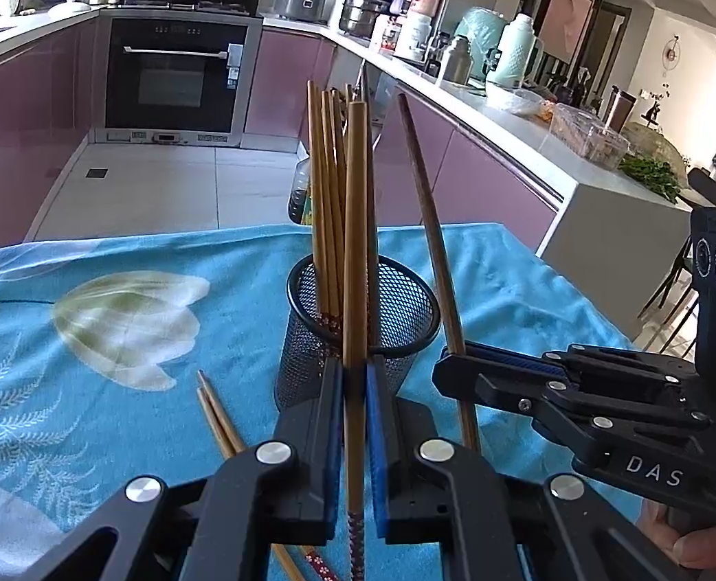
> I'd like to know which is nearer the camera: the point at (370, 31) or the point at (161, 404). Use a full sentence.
In the comparison between the point at (370, 31) and the point at (161, 404), the closer to the camera is the point at (161, 404).
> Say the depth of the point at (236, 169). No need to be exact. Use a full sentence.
The range from the camera to the point at (236, 169) is 208 centimeters.
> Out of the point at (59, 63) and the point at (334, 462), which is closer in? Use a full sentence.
Of the two, the point at (59, 63) and the point at (334, 462), the one nearest the camera is the point at (334, 462).
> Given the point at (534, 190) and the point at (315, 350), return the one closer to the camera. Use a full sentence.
From the camera's viewpoint, the closer of the point at (534, 190) and the point at (315, 350) is the point at (315, 350).
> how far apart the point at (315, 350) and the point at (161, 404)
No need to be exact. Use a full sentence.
Between the point at (315, 350) and the point at (161, 404), the distance is 12 centimeters.
